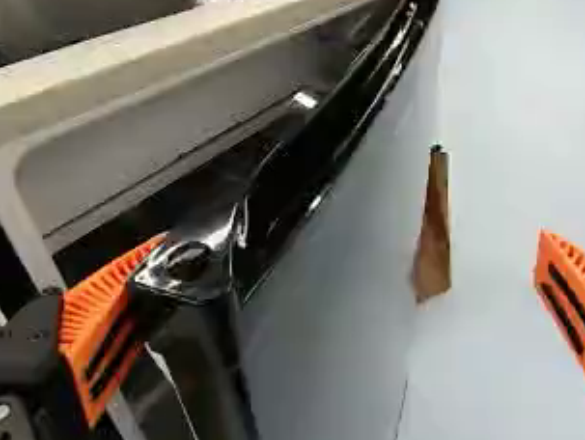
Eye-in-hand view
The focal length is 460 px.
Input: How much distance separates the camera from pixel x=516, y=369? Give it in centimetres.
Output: 94.0 centimetres
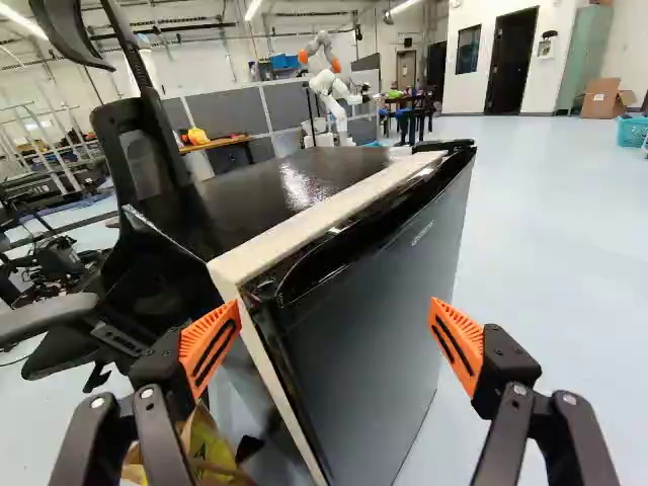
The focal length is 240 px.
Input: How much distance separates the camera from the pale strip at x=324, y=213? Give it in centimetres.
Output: 24.6 centimetres
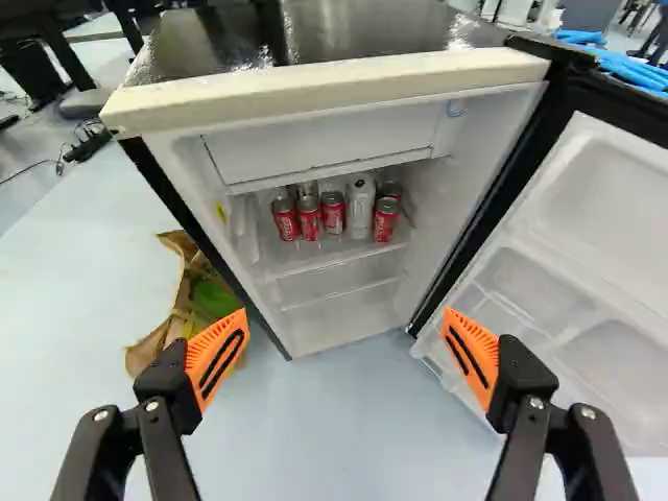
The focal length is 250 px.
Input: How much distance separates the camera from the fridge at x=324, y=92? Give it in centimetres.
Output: 21.6 centimetres
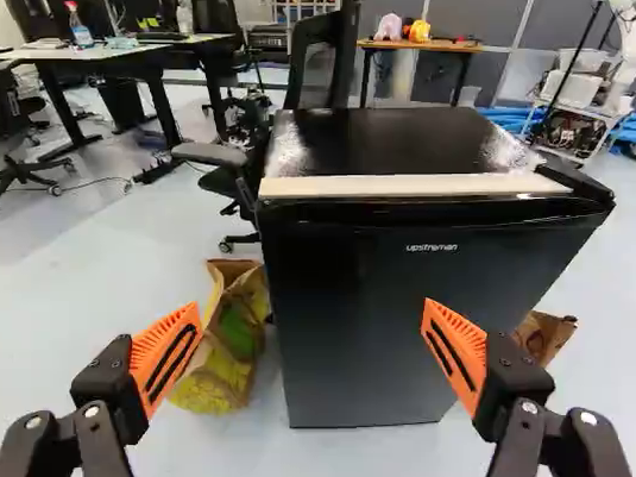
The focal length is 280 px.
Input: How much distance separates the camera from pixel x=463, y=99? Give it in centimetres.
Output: 276.4 centimetres
